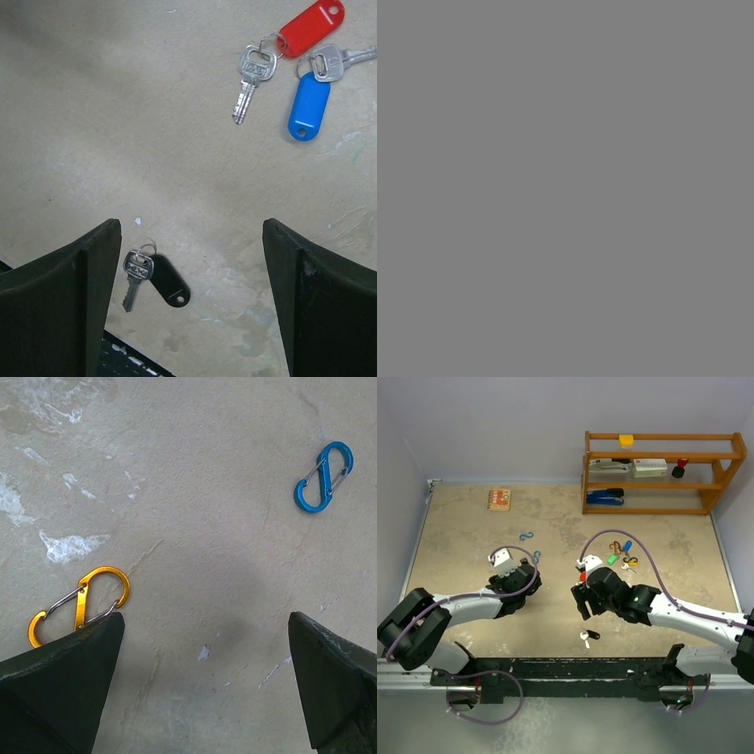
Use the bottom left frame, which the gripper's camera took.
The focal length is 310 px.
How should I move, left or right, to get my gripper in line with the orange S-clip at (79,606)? left
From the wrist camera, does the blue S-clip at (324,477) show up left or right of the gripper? right
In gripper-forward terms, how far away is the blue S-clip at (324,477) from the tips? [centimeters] 8.3 cm
